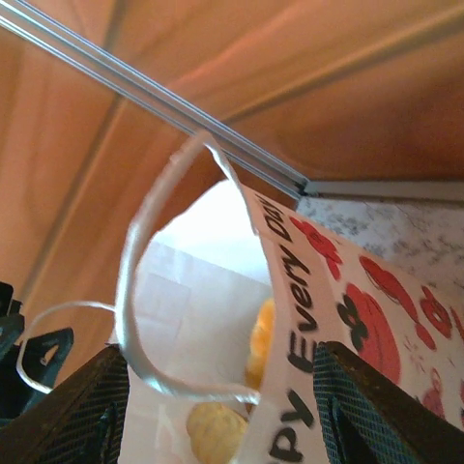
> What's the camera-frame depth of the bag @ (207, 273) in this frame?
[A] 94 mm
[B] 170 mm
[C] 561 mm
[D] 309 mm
[D] 309 mm
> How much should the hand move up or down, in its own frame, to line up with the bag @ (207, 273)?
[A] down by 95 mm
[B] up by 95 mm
[A] down by 95 mm
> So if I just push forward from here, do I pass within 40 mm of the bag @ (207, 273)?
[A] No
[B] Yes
[A] No
